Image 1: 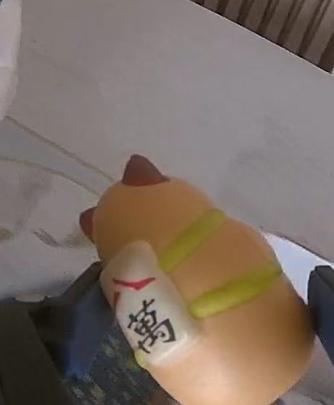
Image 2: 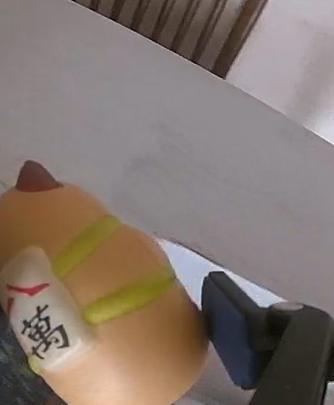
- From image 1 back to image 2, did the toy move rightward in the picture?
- no
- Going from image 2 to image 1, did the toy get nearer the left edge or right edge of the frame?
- right edge
